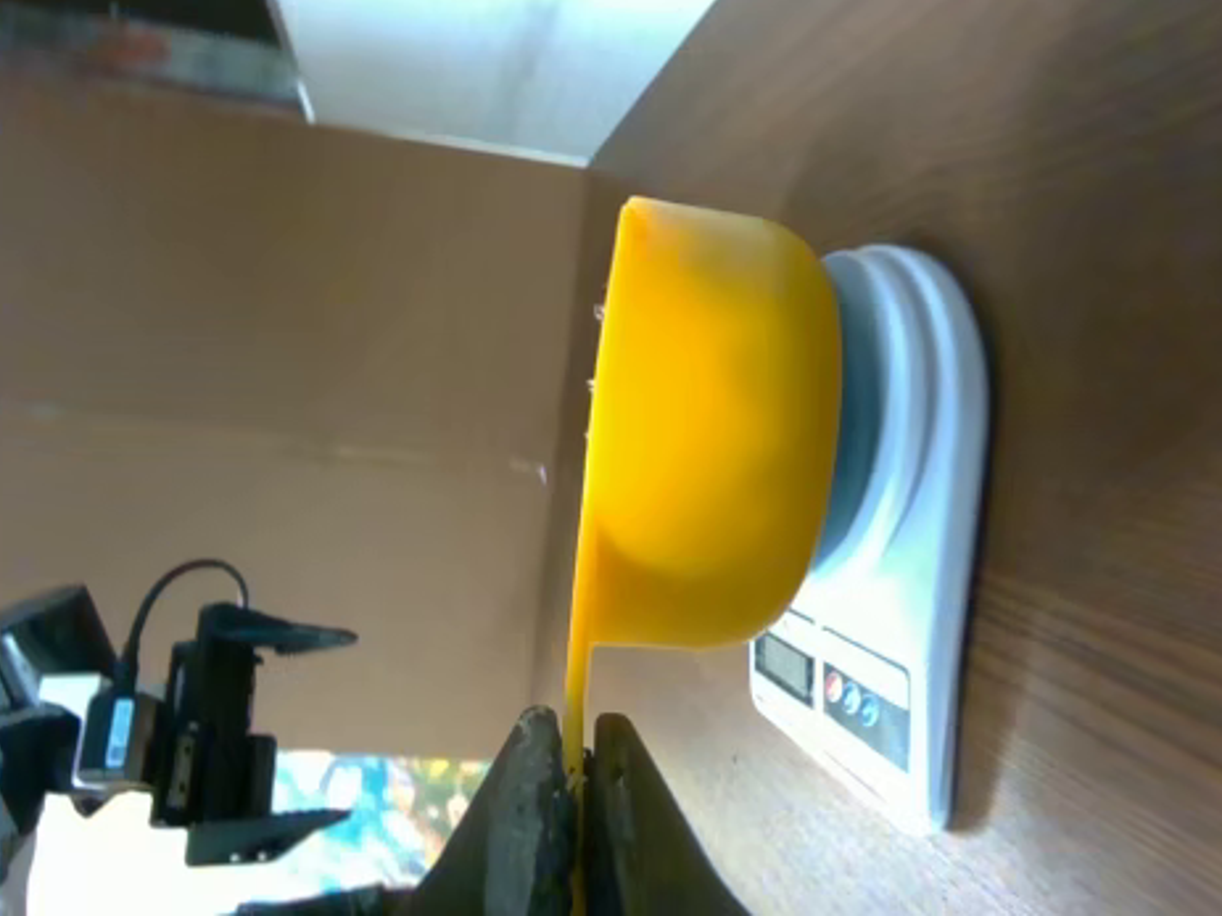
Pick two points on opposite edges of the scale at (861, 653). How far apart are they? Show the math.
Real span ≈ 21.7 cm
Edges: (845, 781), (897, 248)
Span in pixels = sqrt((897 - 845)^2 + (781 - 248)^2) = 536 px
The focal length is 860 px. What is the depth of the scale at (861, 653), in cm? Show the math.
Depth = focal length * real span / span in pixels = 860 * 21.7 / 536 = 34.8 cm
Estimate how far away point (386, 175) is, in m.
1.109
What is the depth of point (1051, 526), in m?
0.275
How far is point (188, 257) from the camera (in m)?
1.063
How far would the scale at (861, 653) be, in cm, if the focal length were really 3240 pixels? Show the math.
Depth = focal length * real span / span in pixels = 3240 * 21.7 / 536 = 131.2 cm
